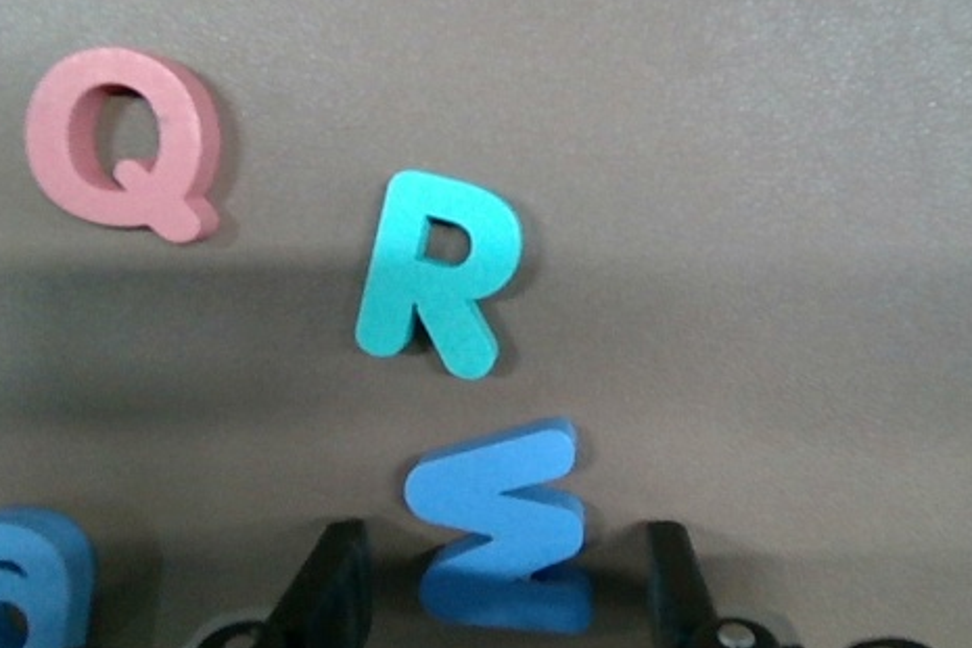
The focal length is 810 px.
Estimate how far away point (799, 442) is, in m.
0.15
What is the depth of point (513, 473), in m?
0.14
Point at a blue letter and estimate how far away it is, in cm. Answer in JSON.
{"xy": [408, 283], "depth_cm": 14.2}
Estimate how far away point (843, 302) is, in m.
0.15
